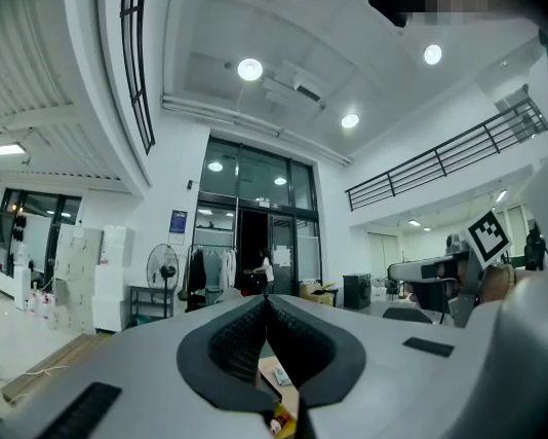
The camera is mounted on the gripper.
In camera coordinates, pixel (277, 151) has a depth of 480.0 cm.
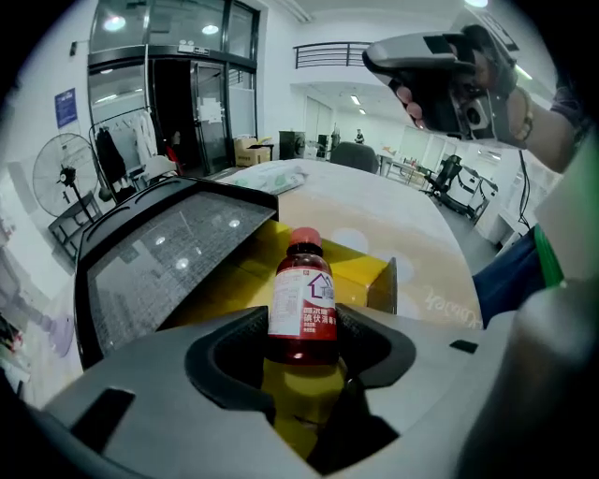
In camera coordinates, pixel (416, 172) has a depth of 379.6 cm.
